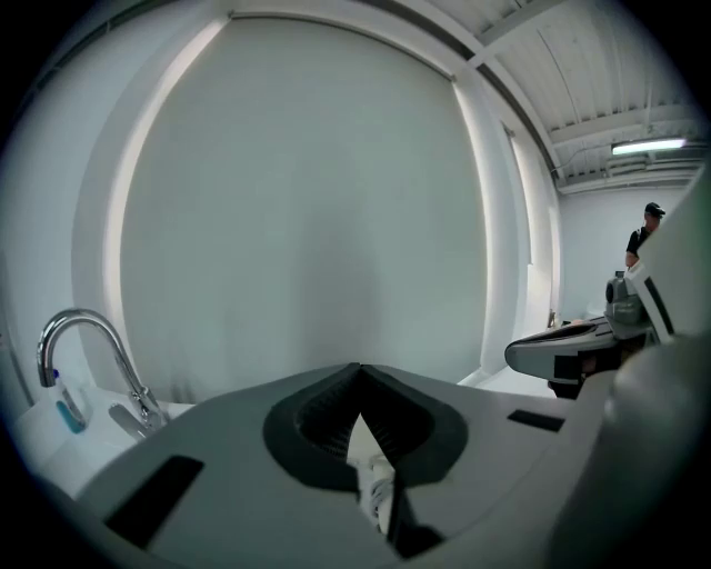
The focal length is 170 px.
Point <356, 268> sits 462 mm from the camera.
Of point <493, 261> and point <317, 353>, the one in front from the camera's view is point <317, 353>.
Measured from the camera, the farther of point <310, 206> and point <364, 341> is point <364, 341>.
